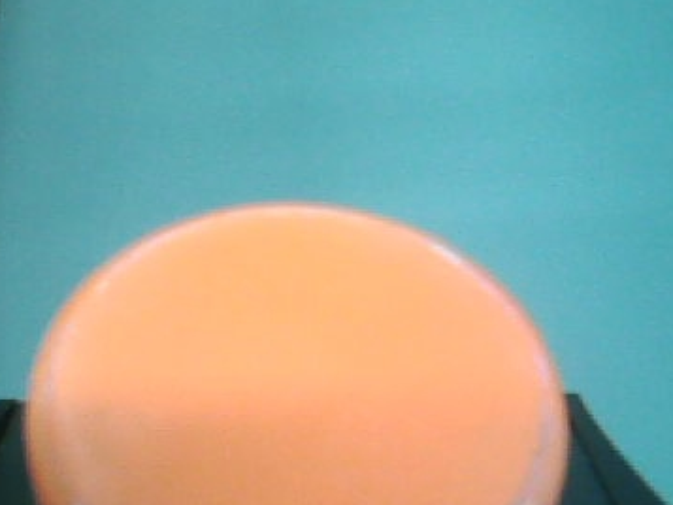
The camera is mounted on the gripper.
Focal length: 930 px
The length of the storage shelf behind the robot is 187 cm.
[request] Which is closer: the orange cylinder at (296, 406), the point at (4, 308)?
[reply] orange cylinder at (296, 406)
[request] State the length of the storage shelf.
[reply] The storage shelf is 187 cm long.
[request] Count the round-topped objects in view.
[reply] There is one round-topped object in view.
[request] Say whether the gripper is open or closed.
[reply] The gripper looks open, with its dark fingers apart on either side of the object.
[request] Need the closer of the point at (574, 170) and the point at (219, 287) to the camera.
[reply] point at (219, 287)
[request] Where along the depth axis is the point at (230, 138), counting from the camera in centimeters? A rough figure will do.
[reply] 157
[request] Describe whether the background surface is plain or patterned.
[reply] Plain
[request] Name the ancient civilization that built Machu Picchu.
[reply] Machu Picchu was built by the Inca civilization.
